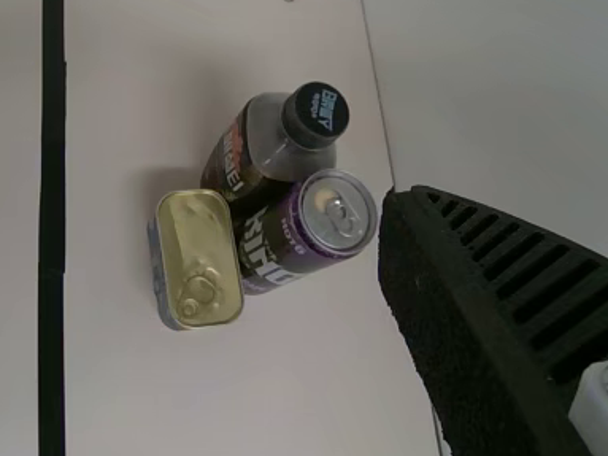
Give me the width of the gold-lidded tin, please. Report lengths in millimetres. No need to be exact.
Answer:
about 61 mm
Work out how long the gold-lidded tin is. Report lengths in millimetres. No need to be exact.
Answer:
about 97 mm
